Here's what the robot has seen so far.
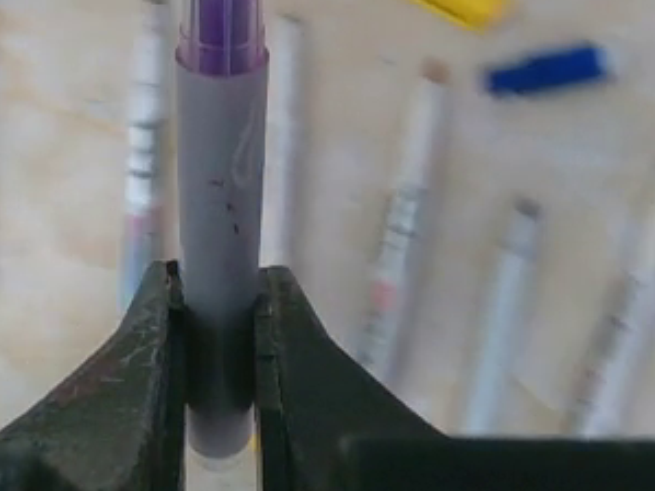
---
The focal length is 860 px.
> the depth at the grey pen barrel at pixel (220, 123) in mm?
approximately 97 millimeters
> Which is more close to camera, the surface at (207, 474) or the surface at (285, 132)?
the surface at (207, 474)
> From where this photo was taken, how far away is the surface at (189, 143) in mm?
approximately 101 millimeters
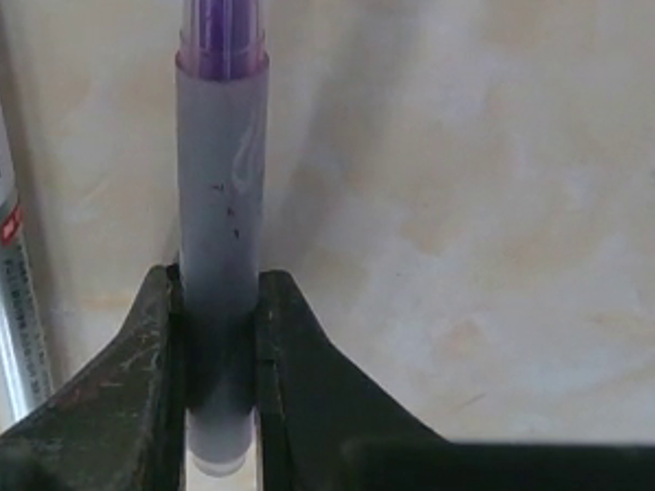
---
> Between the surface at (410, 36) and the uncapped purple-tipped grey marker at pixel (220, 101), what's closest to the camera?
the uncapped purple-tipped grey marker at pixel (220, 101)
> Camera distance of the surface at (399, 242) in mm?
approximately 156 millimeters
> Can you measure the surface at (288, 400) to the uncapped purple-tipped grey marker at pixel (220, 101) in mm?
approximately 33 millimeters
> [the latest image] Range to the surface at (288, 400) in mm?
approximately 90 millimeters
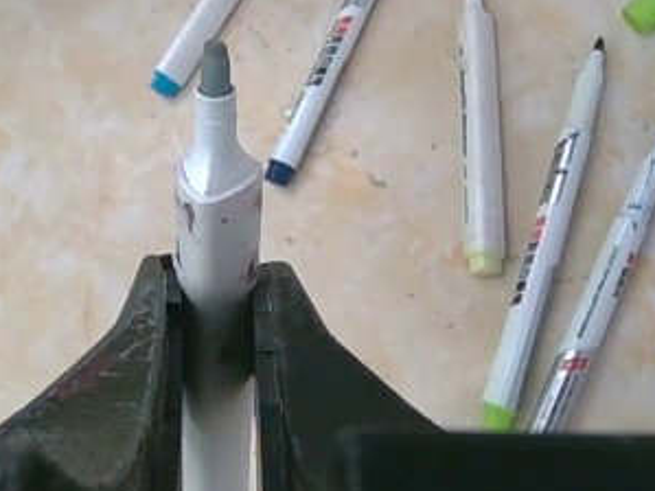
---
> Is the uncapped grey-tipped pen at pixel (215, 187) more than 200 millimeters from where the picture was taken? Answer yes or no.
no
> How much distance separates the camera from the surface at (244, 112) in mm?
approximately 329 millimeters
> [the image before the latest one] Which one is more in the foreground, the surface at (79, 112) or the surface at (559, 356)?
the surface at (79, 112)
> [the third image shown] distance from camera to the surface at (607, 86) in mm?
approximately 293 millimeters
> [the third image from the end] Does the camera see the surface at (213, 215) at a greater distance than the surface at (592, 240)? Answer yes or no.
no
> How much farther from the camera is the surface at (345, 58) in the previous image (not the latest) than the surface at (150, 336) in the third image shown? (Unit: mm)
32 millimeters
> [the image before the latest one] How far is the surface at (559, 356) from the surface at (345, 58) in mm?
approximately 76 millimeters
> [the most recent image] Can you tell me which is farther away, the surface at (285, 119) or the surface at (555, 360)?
the surface at (285, 119)
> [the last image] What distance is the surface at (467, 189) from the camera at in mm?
approximately 292 millimeters
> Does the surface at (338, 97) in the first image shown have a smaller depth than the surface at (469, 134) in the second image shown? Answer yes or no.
no
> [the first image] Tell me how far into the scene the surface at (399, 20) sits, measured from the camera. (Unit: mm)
approximately 262 millimeters
